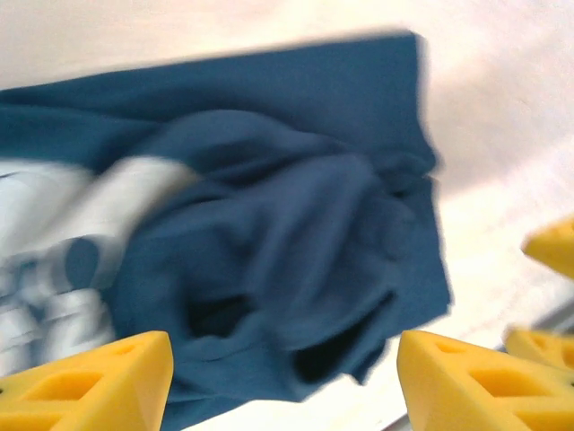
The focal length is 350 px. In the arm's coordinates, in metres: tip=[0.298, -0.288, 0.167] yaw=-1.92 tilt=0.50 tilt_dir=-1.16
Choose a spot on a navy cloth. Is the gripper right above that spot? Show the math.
Navy cloth: pixel (280, 269)
Going straight down, the gripper lands at: (212, 262)
Offset right in the picture ~ 0.035 m
Offset up in the picture ~ -0.005 m
Picture right, in the arm's axes = (cos(yaw), sin(yaw)) = (cos(-1.92), sin(-1.92)) = (-0.342, -0.940)
Picture up, in the arm's axes = (-sin(yaw), cos(yaw)) = (0.940, -0.342)
Move = offset right * picture right + offset up * picture up = 0.035 * (-0.342, -0.940) + (-0.005) * (0.940, -0.342) = (-0.017, -0.031) m
Target = tip + move = (0.298, -0.288) + (-0.017, -0.031) = (0.281, -0.319) m
Length of the move = sqrt((-0.017)**2 + (-0.031)**2) = 0.035 m
Lined up (within 0.02 m)? 0.035 >= 0.02, so no
